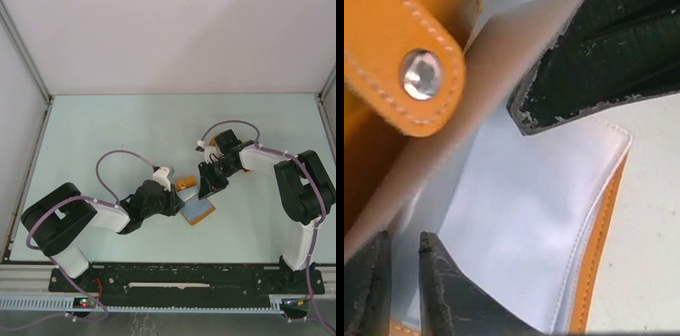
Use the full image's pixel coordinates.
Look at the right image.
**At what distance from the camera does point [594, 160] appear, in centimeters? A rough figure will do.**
21 centimeters

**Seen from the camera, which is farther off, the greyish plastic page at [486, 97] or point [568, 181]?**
Point [568, 181]

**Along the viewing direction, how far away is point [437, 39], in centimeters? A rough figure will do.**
9 centimeters

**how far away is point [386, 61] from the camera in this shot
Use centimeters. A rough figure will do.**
9 centimeters

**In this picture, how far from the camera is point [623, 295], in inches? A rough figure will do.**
9 inches

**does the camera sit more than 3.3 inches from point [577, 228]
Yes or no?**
Yes

